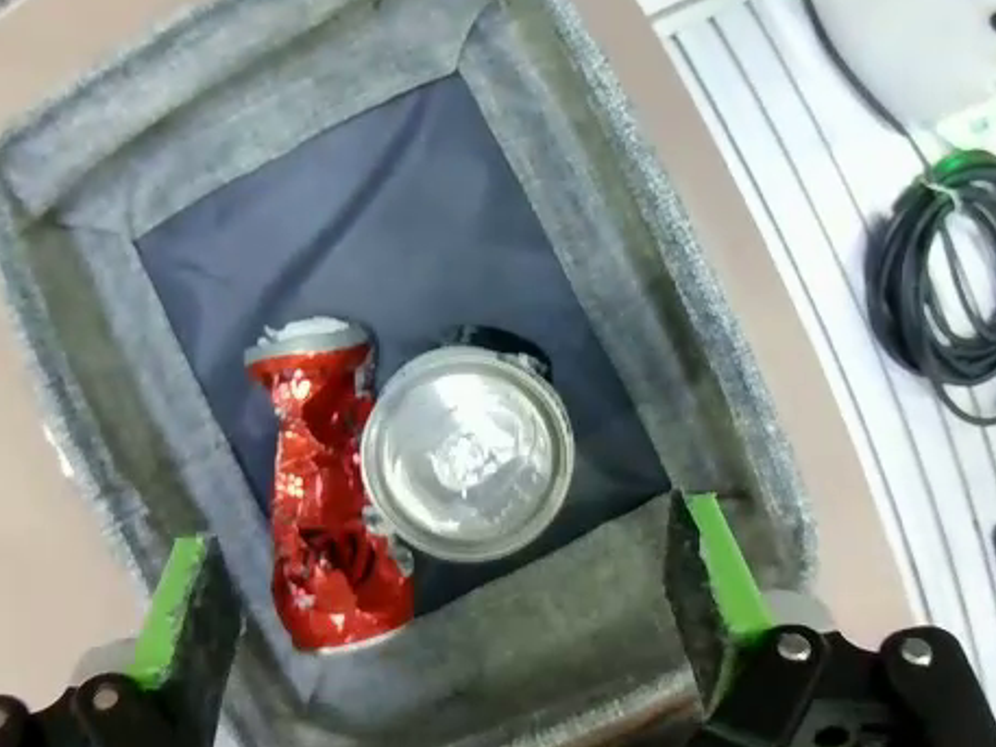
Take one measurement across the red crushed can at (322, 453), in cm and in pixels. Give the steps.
True size ≈ 12.3 cm
Opposite edges: (304, 322), (350, 645)
Apparent size = sqrt((350 - 304)^2 + (645 - 322)^2) = 326 px
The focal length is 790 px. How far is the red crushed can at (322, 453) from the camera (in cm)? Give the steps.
Distance = focal length * true size / apparent size = 790 * 12.3 / 326 = 29.8 cm
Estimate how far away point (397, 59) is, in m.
0.318
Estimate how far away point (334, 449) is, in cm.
29.0
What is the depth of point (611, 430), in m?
0.321
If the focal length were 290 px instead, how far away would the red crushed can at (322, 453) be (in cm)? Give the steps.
Distance = focal length * true size / apparent size = 290 * 12.3 / 326 = 10.9 cm
